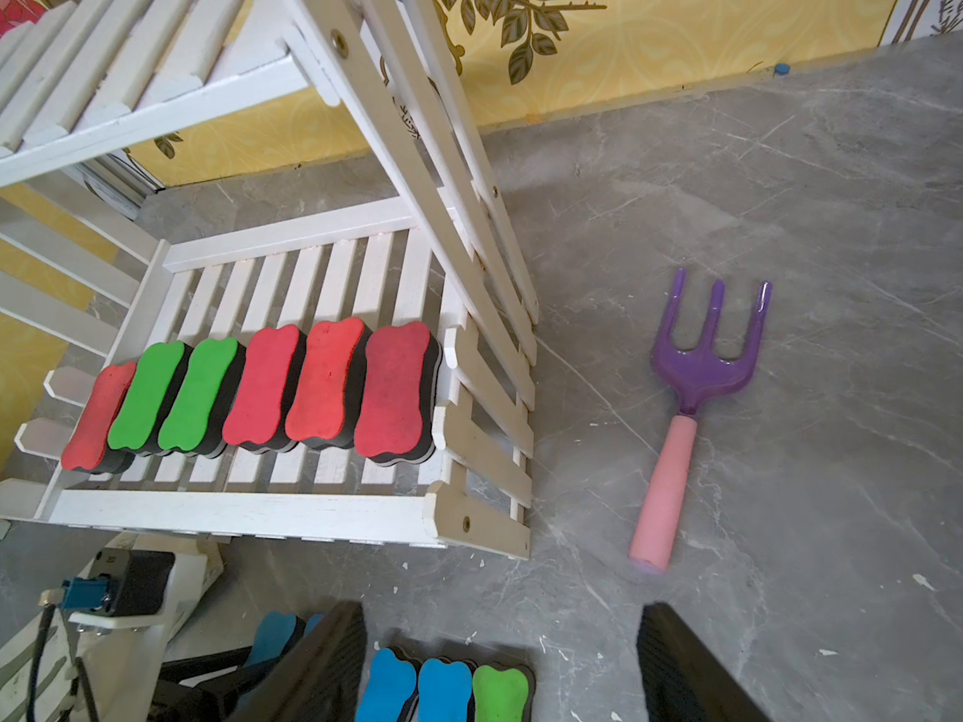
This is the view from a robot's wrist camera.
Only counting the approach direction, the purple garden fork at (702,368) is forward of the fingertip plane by 234mm.
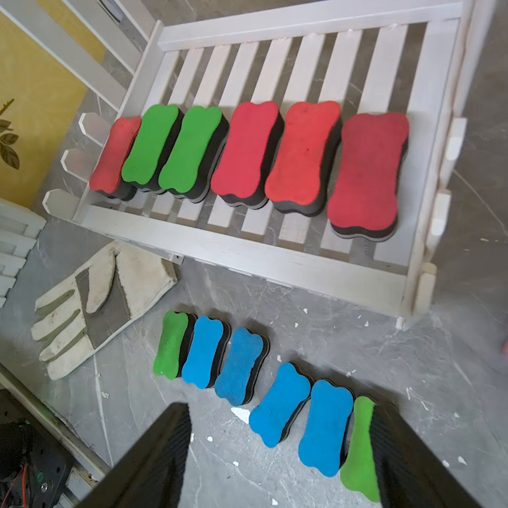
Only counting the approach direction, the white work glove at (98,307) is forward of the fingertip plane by 272mm.
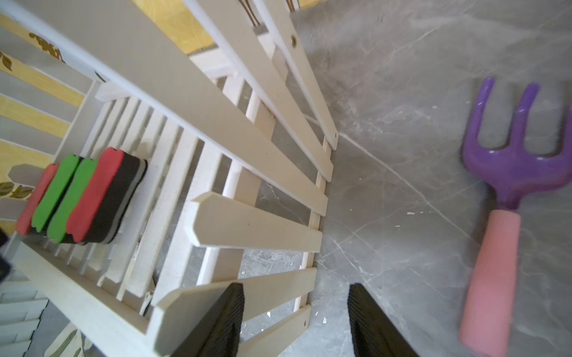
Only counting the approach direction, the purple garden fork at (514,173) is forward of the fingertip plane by 95mm.
